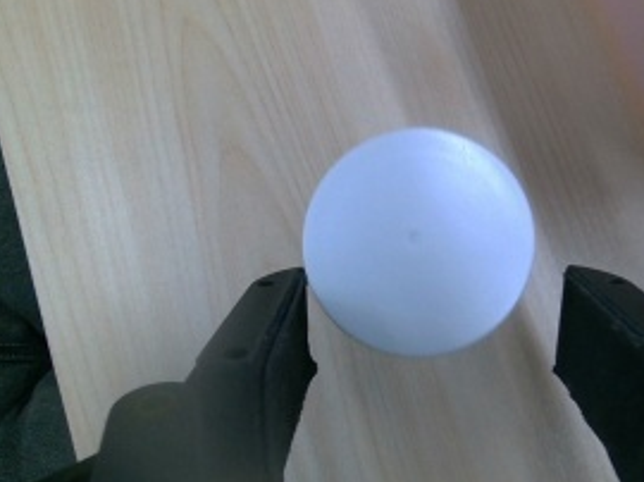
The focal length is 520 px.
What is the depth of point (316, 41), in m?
0.153
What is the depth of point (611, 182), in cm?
13.9
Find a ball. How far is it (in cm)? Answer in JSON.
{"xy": [418, 220], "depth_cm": 9.8}
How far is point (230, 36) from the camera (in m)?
0.156
